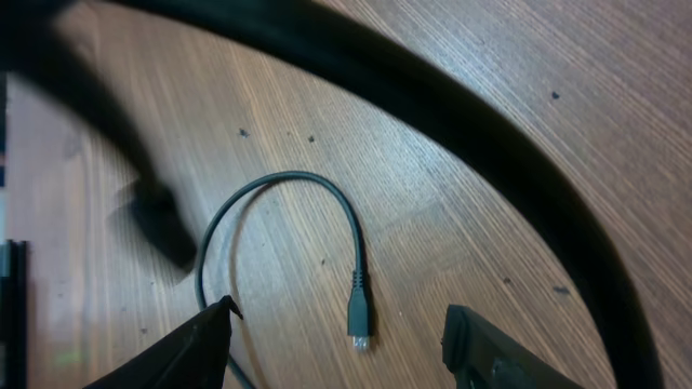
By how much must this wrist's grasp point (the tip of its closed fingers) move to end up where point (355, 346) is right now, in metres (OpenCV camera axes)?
(0.008, 0.058, 0.117)

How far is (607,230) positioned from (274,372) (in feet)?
0.693

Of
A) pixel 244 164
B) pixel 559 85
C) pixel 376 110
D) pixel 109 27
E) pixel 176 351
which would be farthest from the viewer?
pixel 109 27

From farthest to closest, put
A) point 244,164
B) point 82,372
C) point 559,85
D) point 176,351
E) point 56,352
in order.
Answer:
1. point 56,352
2. point 82,372
3. point 244,164
4. point 559,85
5. point 176,351

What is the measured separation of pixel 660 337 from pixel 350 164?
0.598 feet

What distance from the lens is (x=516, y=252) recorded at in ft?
0.607

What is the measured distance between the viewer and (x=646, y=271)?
159 mm

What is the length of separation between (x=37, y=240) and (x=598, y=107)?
22.40 inches

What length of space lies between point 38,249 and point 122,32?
0.289 metres

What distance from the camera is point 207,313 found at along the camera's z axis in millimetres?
82

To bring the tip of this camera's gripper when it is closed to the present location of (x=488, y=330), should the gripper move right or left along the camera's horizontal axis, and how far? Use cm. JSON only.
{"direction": "right", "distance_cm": 3.2}

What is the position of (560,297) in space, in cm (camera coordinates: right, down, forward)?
(10.7, 5.1, 17.1)

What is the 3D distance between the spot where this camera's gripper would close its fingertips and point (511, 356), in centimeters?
4.4

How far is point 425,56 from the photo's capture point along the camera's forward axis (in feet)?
0.785

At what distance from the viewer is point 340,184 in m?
0.245

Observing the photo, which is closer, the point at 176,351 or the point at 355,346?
the point at 176,351

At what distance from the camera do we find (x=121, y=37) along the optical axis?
0.451 m

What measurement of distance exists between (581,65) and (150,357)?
9.25 inches

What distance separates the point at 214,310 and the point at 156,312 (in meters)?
0.258

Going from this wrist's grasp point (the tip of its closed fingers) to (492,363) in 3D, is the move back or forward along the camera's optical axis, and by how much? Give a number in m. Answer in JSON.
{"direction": "back", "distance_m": 0.025}

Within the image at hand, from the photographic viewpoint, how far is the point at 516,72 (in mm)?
208

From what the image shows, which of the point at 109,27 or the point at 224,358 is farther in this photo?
the point at 109,27

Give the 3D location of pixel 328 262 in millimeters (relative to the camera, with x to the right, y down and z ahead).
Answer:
(-10, 46, 234)

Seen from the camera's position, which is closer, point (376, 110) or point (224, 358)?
point (224, 358)

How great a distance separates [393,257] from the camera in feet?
0.704

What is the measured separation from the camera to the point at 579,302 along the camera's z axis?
0.167 meters

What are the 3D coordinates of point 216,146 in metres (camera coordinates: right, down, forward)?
(-0.112, -0.042, 0.313)
